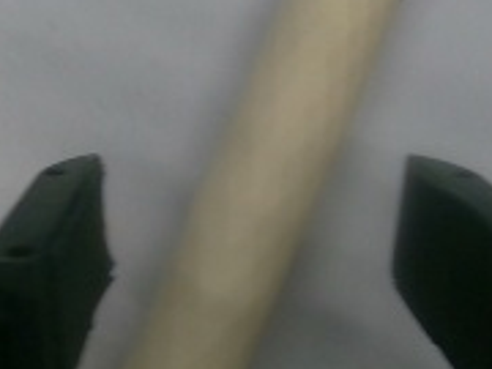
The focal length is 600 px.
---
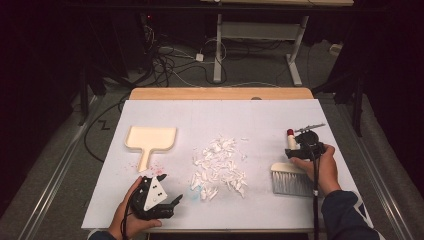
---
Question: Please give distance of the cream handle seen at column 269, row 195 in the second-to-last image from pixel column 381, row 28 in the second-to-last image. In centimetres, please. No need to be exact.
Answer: About 5 cm

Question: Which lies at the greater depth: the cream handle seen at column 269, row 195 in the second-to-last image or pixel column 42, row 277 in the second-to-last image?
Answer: The cream handle seen at column 269, row 195 in the second-to-last image

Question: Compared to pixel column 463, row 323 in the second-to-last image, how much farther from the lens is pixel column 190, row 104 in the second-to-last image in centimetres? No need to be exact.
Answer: About 5 cm

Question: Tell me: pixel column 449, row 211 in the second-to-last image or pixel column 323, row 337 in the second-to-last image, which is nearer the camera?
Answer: Pixel column 449, row 211 in the second-to-last image

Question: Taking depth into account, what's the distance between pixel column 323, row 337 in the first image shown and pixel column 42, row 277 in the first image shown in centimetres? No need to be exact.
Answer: About 7 cm

